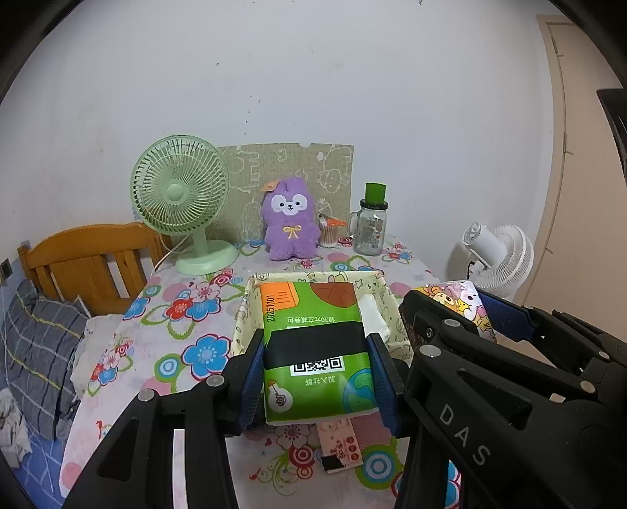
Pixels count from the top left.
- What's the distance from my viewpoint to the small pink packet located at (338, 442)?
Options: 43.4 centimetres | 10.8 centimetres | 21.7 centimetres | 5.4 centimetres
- 21.7 centimetres
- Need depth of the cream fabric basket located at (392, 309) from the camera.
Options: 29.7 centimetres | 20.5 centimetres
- 29.7 centimetres
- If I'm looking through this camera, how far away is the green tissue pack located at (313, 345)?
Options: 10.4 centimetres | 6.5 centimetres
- 10.4 centimetres
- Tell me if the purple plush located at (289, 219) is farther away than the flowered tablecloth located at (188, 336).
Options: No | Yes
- Yes
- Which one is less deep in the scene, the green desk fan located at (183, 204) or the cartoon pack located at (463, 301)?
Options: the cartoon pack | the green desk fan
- the cartoon pack
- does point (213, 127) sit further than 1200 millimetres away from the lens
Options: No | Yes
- No
